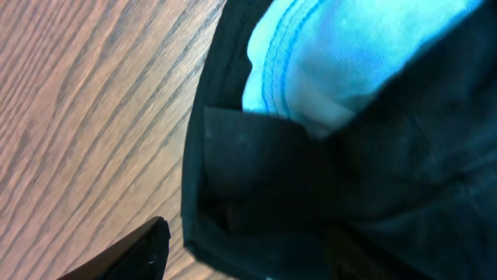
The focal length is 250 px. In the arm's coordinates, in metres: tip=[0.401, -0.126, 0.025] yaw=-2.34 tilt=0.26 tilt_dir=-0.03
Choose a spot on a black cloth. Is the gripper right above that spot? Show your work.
Black cloth: pixel (396, 179)
Spot straight below the gripper: (251, 212)
Gap right in the picture ~ 0.056 m
Gap up in the picture ~ 0.018 m
Picture right, in the arm's axes = (cos(yaw), sin(yaw)) = (cos(-2.34), sin(-2.34)) = (-0.696, -0.718)
Picture up, in the arm's axes = (-sin(yaw), cos(yaw)) = (0.718, -0.696)
Move = gap right * picture right + gap up * picture up = 0.056 * (-0.696, -0.718) + 0.018 * (0.718, -0.696) = (-0.026, -0.053) m
Goal = tip + move = (0.401, -0.126) + (-0.026, -0.053) = (0.375, -0.179) m
Length of the move = sqrt((-0.026)**2 + (-0.053)**2) = 0.059 m
Lined up (within 0.02 m)? 0.059 >= 0.02, so no
